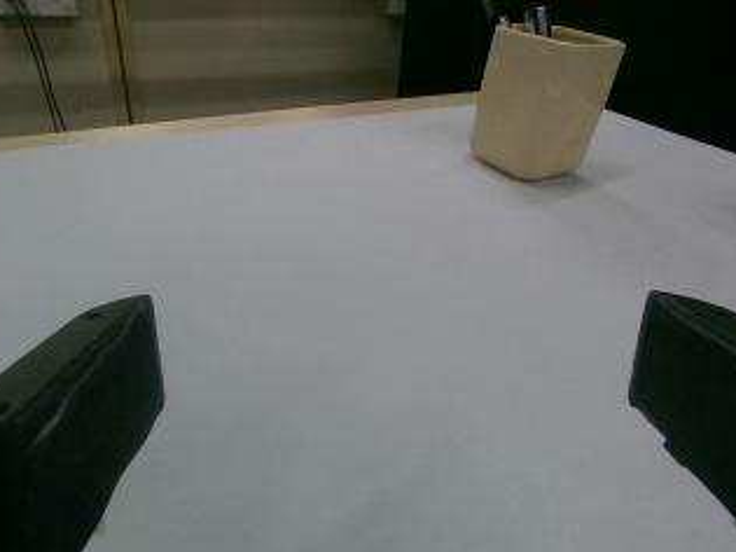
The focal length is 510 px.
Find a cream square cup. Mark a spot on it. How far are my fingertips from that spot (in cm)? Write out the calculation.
Where the fingertips would meet: pixel (389, 315), depth ≈ 11.4 cm
Cream square cup: pixel (547, 85), depth ≈ 37.7 cm
Ahead = object depth - fingertip depth = 37.7 - 11.4 = 26.3 cm
Right of the fingertips ≈ 14.1 cm
Down from the fingertips ≈ -15.4 cm
Distance = √(ahead² + right² + down²) = √(26.3² + 14.1² + (-15.4)²) = 33.6 cm
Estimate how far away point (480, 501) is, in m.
0.181
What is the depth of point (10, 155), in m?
0.374
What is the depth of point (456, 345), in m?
0.250
